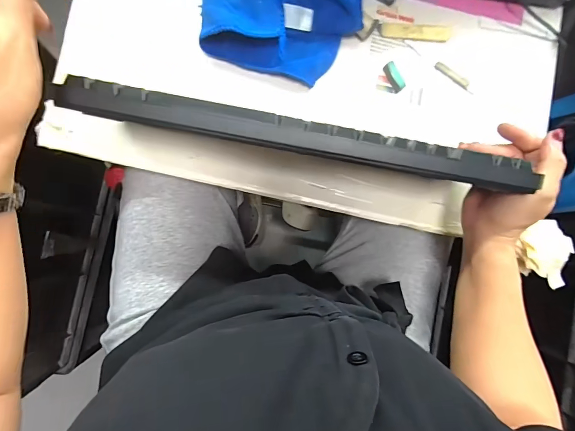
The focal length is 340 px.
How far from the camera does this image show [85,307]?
712 millimetres

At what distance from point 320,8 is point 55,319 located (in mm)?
730

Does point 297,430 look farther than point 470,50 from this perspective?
No

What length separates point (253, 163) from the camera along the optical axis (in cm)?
44.6

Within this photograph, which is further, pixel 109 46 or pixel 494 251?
pixel 109 46

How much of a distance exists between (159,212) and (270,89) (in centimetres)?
21.8

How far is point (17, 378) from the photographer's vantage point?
287mm

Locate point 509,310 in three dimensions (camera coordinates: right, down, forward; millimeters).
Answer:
(231, 99, 353)

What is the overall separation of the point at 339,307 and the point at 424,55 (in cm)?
36.2

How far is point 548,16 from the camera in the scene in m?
0.48

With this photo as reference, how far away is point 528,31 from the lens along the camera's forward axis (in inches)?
18.46

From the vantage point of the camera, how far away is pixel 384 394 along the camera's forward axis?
19.0 centimetres

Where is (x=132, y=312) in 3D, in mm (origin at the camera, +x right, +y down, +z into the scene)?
(-199, 125, 437)

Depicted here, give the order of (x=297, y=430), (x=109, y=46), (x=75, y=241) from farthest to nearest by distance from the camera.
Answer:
(x=75, y=241), (x=109, y=46), (x=297, y=430)

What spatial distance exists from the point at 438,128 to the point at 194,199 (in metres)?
0.34

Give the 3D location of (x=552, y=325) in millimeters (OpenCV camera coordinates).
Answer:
(356, 148, 455)

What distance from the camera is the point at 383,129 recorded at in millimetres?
450

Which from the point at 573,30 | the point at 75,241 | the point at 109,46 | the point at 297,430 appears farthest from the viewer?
the point at 573,30

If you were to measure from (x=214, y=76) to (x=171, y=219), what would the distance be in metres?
0.20

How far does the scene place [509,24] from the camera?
47.1 cm

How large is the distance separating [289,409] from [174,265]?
12.38 inches

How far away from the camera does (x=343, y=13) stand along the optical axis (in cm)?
40.9

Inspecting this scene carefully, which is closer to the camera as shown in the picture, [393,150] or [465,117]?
[393,150]
